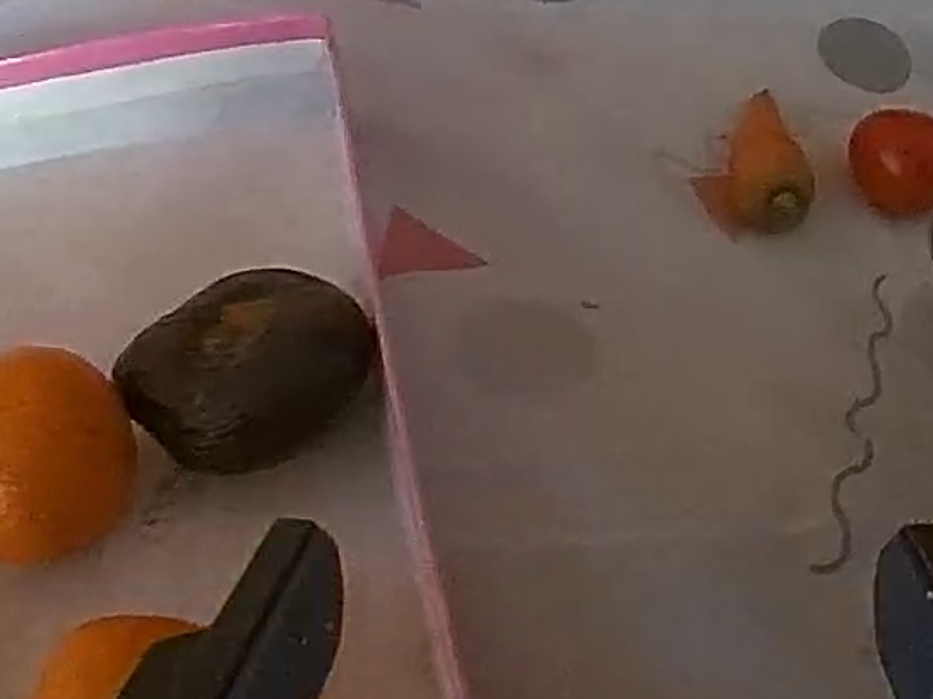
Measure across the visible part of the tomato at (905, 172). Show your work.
Physical size ≈ 2.8 cm
Edge pixels: (905, 108), (905, 216)
Size in the image = 216 - 108 = 108 px
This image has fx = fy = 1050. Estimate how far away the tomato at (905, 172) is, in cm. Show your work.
Depth = focal length * physical size / size in the image = 1050 * 2.8 / 108 = 27.2 cm
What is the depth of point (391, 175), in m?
0.26
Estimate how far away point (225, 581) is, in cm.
17.6
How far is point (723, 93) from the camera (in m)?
0.30
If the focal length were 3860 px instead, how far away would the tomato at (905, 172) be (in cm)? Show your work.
Depth = focal length * physical size / size in the image = 3860 * 2.8 / 108 = 100.1 cm
